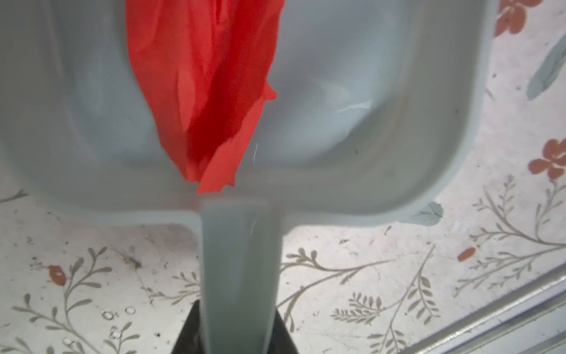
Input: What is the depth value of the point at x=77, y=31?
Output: about 0.068 m
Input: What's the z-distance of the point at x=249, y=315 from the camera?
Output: about 0.072 m
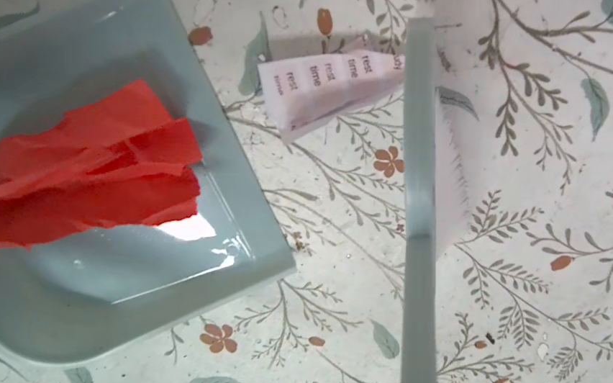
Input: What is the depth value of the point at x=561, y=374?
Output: about 0.252 m
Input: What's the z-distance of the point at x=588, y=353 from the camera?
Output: about 0.244 m
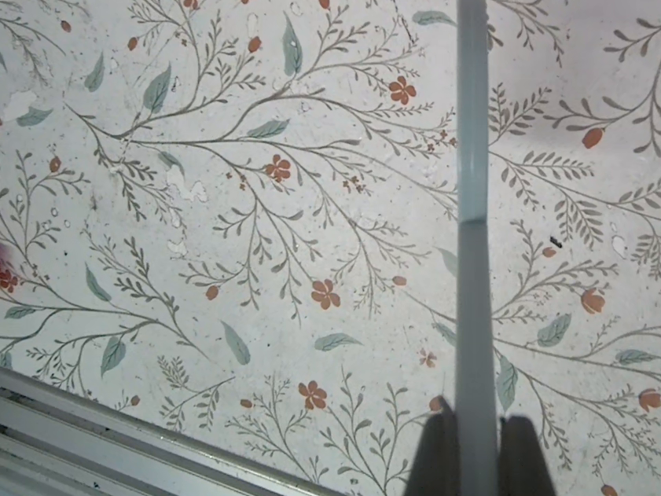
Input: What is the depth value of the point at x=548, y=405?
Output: about 0.285 m
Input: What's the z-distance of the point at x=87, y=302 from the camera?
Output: about 0.426 m
